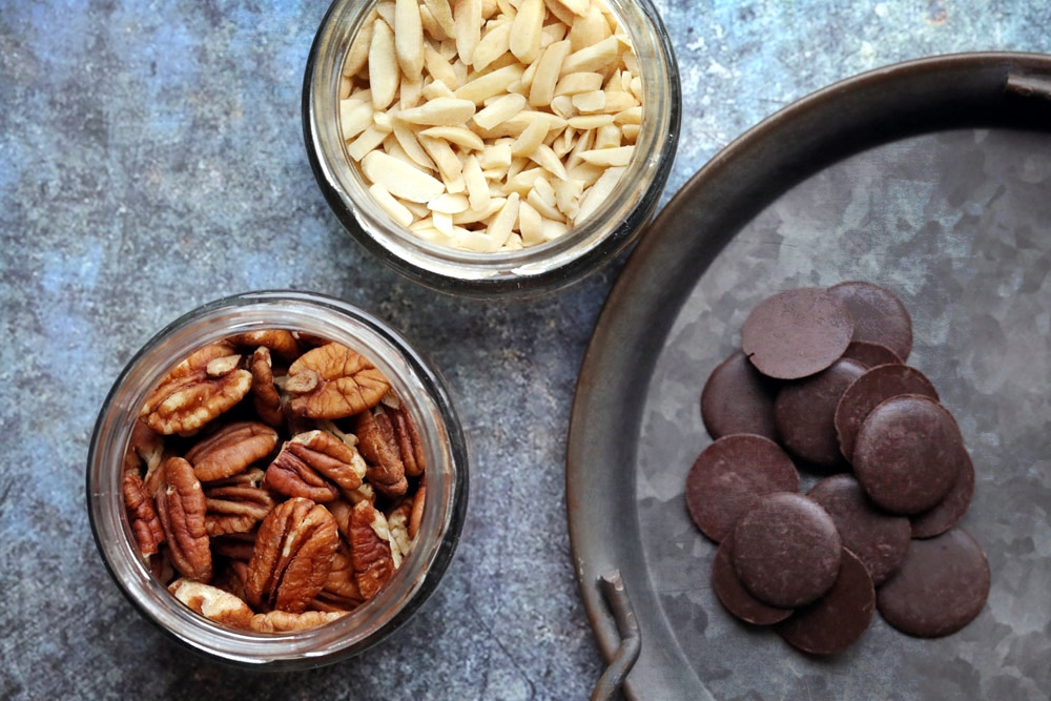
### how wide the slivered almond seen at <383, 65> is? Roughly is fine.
7 millimetres

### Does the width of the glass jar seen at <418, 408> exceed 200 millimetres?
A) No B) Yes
A

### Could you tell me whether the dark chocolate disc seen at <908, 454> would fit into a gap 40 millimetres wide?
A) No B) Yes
B

